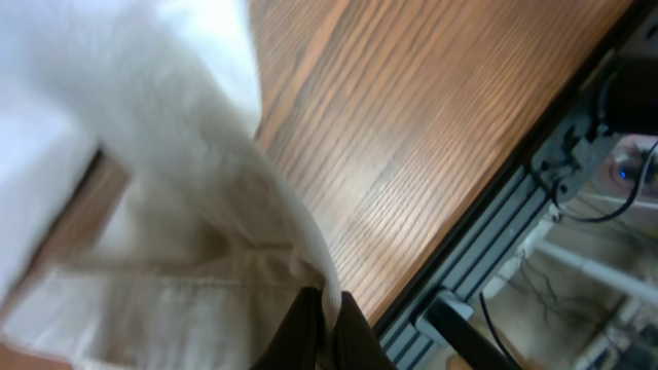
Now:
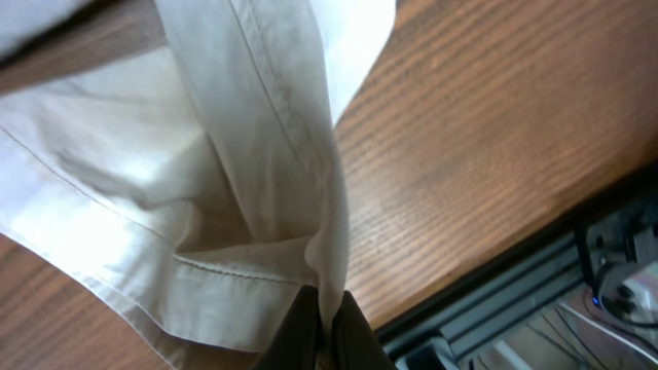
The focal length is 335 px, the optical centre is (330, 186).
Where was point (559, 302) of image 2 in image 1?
[536, 222]
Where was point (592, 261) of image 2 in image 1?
[545, 182]
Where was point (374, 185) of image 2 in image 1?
[343, 198]
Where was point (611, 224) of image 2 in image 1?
[549, 148]
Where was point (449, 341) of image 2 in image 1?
[453, 289]
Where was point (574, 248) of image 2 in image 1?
[528, 177]
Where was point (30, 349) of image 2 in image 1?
out of view
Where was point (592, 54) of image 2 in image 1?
[480, 17]
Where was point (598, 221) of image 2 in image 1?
[538, 149]
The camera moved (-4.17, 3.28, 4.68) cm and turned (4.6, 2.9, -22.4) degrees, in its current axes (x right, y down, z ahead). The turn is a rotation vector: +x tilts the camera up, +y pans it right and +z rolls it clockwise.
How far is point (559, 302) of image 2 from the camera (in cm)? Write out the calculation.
Same point in image 1: (536, 222)
Lens distortion: small
Corrected for the turn = (536, 222) rotated by (-4.6, -2.9, 22.4) degrees = (484, 320)
Shift in x = 484 - 559 = -75 px
Pixels from centre = 484 - 330 = 154 px
Depth = (focal length × move right - pixels from centre × move ahead) / shift = (335 × (-4.17) - 154 × 4.68) / (-75) = (-1396.95 - 720.72) / (-75) = -2117.67 / (-75) = 28.2 cm
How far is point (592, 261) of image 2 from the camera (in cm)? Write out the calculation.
Same point in image 1: (545, 182)
Lens distortion: small
Corrected for the turn = (545, 182) rotated by (-4.6, -2.9, 22.4) degrees = (505, 286)
Shift in x = 505 - 592 = -87 px
Pixels from centre = 505 - 330 = 175 px
Depth = (focal length × move right - pixels from centre × move ahead) / shift = (335 × (-4.17) - 175 × 4.68) / (-87) = (-1396.95 - 819) / (-87) = -2215.95 / (-87) = 25.5 cm
